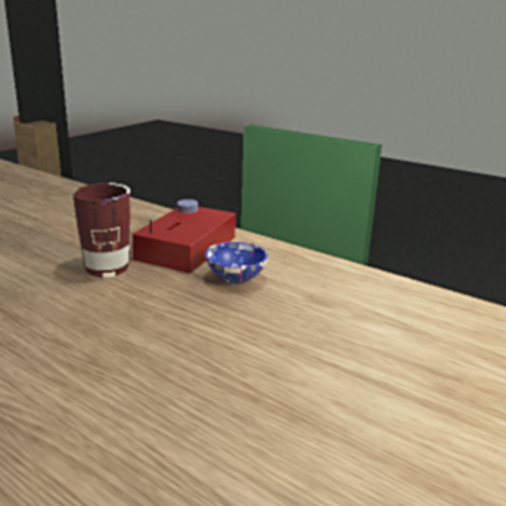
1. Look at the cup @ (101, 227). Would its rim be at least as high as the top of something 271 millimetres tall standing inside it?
No.
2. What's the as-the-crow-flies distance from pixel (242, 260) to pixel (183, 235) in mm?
116 millimetres.
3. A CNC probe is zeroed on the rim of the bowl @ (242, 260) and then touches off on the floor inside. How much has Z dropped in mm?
40 millimetres.
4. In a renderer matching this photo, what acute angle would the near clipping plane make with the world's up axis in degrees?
24 deg.
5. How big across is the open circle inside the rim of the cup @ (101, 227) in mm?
89 millimetres.
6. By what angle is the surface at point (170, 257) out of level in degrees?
90 deg.
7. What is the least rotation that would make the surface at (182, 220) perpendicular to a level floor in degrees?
88 deg.
